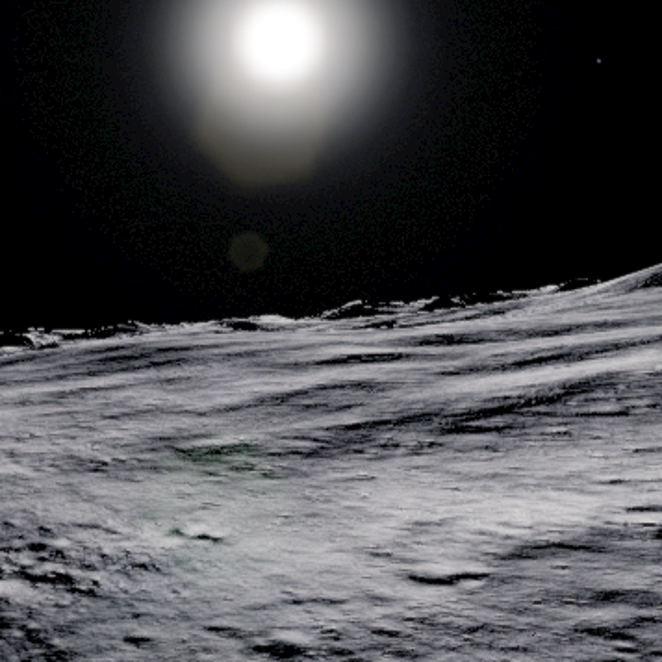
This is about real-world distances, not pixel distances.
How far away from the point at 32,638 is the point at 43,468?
1690 centimetres

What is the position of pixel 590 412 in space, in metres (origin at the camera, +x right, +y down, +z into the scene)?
(12.69, 4.11, 32.42)

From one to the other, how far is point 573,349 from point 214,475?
41167 mm

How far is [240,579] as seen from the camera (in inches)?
655

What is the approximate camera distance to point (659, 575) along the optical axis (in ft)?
51.2

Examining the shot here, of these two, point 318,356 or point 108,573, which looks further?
point 318,356

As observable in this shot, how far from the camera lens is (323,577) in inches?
648

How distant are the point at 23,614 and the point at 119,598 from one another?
8.29 feet

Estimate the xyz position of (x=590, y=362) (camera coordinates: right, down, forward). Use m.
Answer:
(19.49, 2.44, 49.59)

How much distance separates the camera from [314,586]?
15932 mm

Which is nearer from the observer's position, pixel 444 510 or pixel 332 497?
pixel 444 510

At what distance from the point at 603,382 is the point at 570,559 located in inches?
944

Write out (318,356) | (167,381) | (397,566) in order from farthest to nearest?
(318,356) → (167,381) → (397,566)

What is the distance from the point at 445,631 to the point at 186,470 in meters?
17.5

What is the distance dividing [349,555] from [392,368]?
4318 centimetres

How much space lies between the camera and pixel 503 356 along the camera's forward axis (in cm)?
6123

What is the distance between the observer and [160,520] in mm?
21708

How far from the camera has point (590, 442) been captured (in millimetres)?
28087

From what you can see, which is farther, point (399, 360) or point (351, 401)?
point (399, 360)

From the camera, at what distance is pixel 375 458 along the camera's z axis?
29166 mm

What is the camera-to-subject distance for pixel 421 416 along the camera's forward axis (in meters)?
36.9

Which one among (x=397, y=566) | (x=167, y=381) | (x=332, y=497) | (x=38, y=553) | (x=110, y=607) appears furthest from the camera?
(x=167, y=381)

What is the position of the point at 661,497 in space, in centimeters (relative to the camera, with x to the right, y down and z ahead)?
(1023, 530, 2094)
